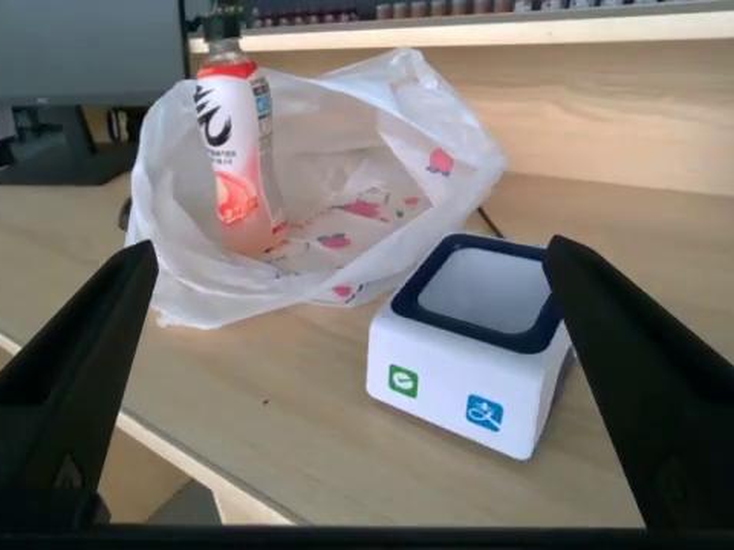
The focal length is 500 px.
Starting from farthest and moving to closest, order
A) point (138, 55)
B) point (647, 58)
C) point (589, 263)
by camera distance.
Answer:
point (138, 55)
point (647, 58)
point (589, 263)

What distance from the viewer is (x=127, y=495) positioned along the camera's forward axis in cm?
117.2

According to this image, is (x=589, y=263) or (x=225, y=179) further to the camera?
(x=225, y=179)

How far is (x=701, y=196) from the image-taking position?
0.550 m

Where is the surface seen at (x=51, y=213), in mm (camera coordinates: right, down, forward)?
(-417, -82, 626)

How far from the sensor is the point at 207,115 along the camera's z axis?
1.397 feet

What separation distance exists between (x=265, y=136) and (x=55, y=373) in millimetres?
403

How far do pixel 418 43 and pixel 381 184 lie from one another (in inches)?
6.18

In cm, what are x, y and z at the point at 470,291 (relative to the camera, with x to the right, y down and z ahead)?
(5.9, 1.0, 30.5)

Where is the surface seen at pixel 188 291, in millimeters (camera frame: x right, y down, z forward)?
(-148, 13, 403)

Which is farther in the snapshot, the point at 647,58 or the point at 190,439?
the point at 647,58

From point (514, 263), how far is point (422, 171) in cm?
22.0

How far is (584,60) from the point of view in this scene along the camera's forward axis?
0.546 metres

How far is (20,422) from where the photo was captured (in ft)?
0.216

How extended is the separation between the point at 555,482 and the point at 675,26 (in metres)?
0.372

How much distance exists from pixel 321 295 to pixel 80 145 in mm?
630

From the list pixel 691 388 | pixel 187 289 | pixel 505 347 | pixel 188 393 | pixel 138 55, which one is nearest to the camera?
pixel 691 388

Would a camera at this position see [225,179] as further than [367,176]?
No

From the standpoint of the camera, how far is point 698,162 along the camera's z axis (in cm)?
54.4

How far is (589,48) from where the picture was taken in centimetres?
53.6

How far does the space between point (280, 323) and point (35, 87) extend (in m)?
0.637

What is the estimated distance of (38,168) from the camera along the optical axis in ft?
2.524

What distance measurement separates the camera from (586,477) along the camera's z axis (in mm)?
268
